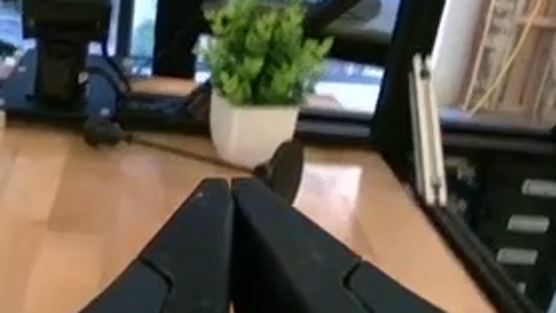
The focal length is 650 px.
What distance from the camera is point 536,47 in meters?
3.68

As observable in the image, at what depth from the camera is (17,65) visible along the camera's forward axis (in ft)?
2.38

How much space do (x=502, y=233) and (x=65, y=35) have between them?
0.54 meters

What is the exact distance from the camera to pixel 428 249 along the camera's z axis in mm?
582

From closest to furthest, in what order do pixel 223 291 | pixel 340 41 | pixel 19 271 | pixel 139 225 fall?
pixel 223 291, pixel 19 271, pixel 139 225, pixel 340 41

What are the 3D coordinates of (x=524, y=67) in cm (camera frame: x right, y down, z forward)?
(129.7, -49.0, 371.1)

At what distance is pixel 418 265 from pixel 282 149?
5.57 inches

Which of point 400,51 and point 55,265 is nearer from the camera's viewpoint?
point 55,265

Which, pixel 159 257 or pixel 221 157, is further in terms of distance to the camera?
pixel 221 157

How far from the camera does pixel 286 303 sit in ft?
0.24

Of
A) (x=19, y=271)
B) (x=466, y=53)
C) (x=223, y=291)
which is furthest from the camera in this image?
(x=466, y=53)

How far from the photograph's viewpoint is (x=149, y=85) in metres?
0.81

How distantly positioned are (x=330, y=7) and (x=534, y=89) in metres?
3.36

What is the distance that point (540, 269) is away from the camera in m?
0.83

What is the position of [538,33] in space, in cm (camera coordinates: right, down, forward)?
(135.4, -66.2, 365.2)

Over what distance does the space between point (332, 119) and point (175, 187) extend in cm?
24.5

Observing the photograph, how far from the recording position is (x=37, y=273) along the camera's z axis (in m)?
0.44

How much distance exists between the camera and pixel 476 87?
3742mm

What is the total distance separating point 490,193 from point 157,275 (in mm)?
758

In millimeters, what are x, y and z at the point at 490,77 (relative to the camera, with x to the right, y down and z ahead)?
(1128, -440, 3731)

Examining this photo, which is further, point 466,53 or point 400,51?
point 466,53

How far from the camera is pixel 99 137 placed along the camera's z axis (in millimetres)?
631

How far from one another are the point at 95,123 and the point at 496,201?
45.9cm
